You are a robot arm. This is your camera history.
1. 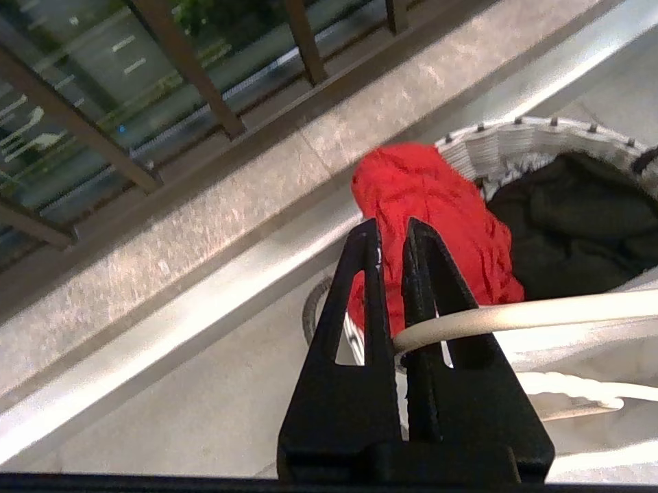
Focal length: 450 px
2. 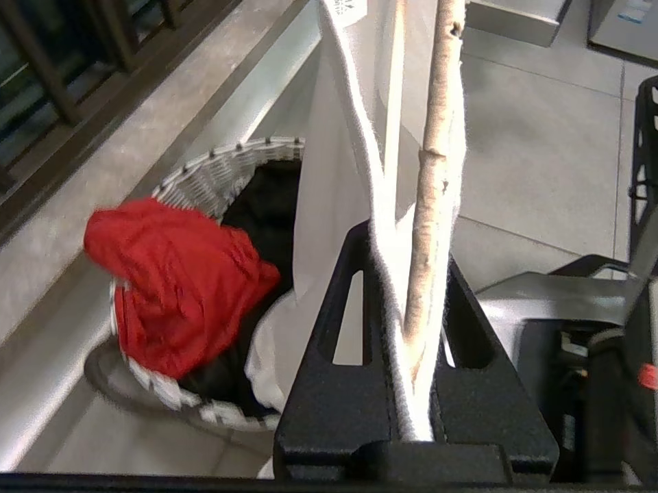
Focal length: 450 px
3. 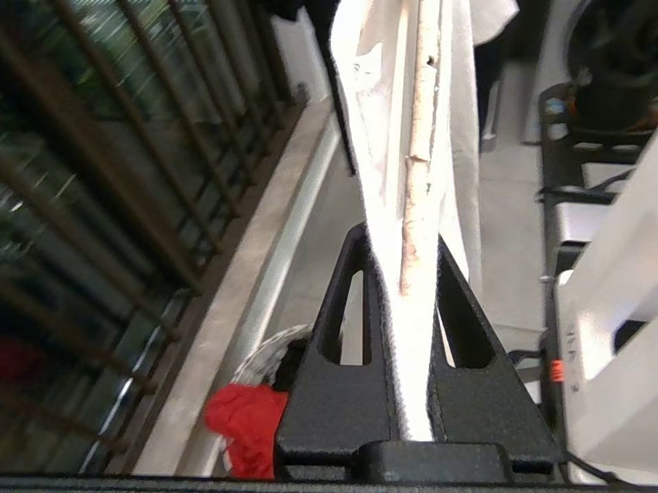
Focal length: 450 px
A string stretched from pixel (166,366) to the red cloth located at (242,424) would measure 0.263 m.
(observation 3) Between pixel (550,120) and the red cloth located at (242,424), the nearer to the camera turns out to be pixel (550,120).
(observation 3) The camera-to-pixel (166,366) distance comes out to 0.994 m.
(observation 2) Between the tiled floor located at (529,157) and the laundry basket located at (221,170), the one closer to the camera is the laundry basket.
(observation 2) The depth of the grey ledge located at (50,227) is 0.619 m.
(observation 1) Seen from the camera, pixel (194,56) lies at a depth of 0.475 m.
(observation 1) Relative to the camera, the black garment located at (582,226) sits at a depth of 0.448 m.
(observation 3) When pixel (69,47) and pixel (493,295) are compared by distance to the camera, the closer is pixel (69,47).
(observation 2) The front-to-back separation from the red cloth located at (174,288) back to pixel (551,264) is 0.453 m.
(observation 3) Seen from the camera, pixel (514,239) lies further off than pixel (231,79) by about 0.209 m.
